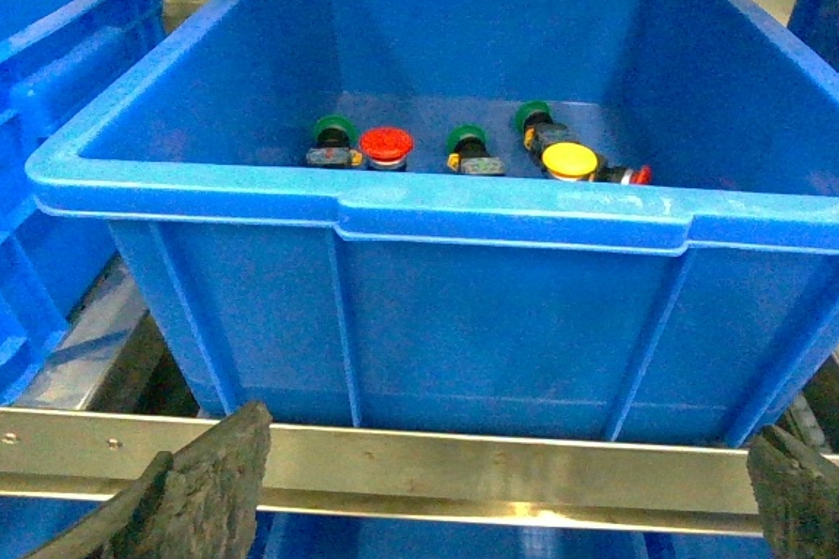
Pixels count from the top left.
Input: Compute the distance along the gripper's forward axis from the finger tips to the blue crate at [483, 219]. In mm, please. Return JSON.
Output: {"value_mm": 101}
